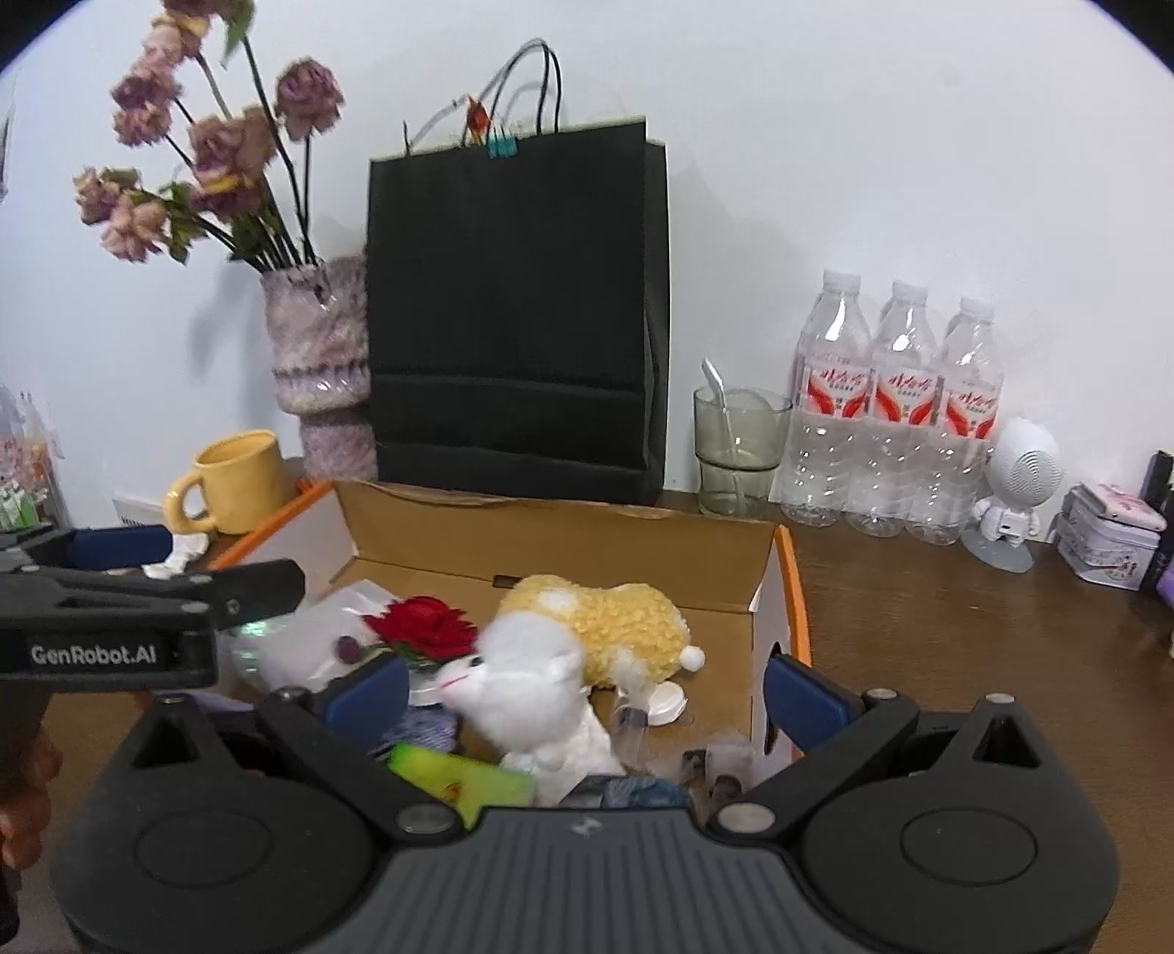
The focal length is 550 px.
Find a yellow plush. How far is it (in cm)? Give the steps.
Position in the image: (625, 624)
Opposite edges: (597, 686), (605, 589)
Apparent size = sqrt((605 - 597)^2 + (686 - 589)^2) = 97 px
Physical size: about 5.2 cm
Depth = focal length * physical size / apparent size = 550 * 5.2 / 97 = 29.5 cm
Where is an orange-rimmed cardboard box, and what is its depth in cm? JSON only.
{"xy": [731, 574], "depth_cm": 34.8}
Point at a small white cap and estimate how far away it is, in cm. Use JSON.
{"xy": [845, 282], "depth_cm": 37.9}
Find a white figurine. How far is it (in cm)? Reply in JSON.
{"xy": [523, 693], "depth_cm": 21.5}
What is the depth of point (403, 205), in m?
0.381
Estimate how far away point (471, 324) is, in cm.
41.2
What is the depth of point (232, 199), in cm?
31.9
